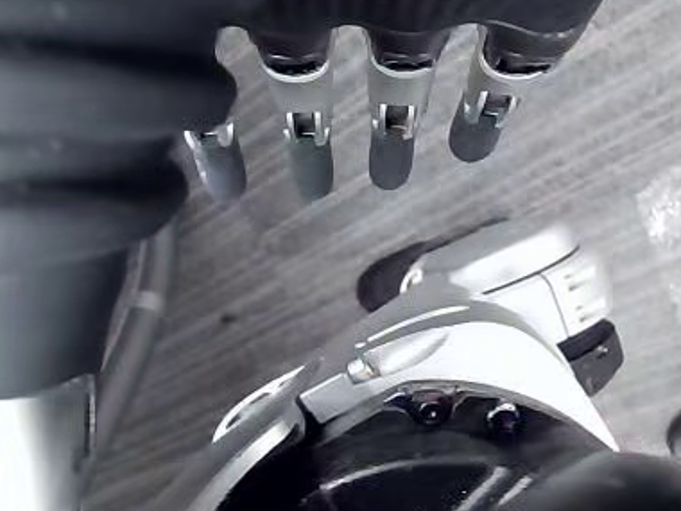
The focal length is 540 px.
[request] i need the depth for the point at <441, 194>
[reply] Somewhere near 63.5 centimetres.
[request] Which one is more distant from the lens: the point at <549, 138> or the point at <203, 361>?
[reply] Probably the point at <203, 361>.
[request] What's the camera's distance to the point at <642, 311>?
[reply] Looks like 58.9 centimetres.
[request] depth from camera for the point at <529, 492>
[reply] 5.7 centimetres from the camera.
[request] Range to the point at <656, 237>?
[reply] 58.0 centimetres.
[request] More than 30 centimetres between the camera and the point at <671, 9>? Answer yes or no.
[reply] Yes.
